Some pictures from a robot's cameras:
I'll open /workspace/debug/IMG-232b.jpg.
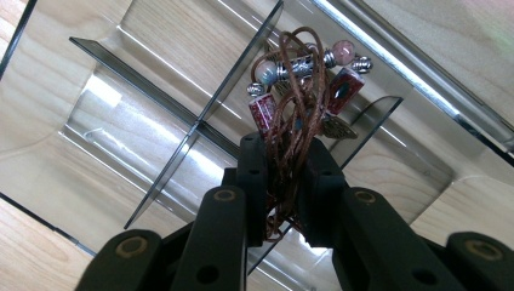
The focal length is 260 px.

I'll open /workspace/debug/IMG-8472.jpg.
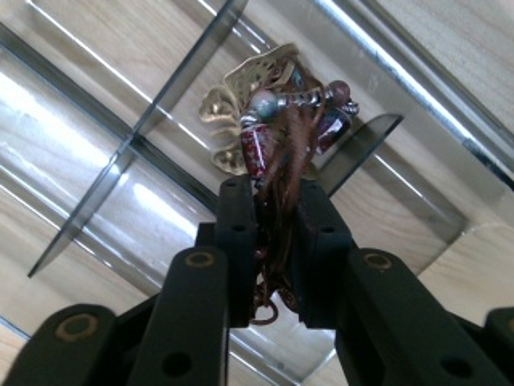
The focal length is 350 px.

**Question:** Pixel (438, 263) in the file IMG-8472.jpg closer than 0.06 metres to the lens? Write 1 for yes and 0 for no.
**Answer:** 0

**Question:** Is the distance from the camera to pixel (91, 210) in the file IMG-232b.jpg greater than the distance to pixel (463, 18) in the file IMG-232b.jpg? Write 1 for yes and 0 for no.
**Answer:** 1

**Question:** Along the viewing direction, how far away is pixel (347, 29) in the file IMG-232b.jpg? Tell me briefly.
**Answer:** 0.12 metres from the camera.

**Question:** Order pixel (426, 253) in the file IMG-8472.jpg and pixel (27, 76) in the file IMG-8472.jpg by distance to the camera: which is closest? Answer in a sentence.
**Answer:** It's pixel (27, 76) in the file IMG-8472.jpg.

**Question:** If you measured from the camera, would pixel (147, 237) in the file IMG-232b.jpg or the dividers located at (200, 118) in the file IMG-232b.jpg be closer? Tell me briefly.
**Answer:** Should be pixel (147, 237) in the file IMG-232b.jpg.

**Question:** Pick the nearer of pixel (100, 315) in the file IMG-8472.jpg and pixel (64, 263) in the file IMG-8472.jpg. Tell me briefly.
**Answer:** Pixel (100, 315) in the file IMG-8472.jpg, it seems.

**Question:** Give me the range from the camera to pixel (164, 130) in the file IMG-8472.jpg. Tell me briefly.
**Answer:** Looks like 0.13 metres.

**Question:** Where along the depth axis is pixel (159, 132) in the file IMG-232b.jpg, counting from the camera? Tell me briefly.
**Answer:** About 0.14 metres from the camera.

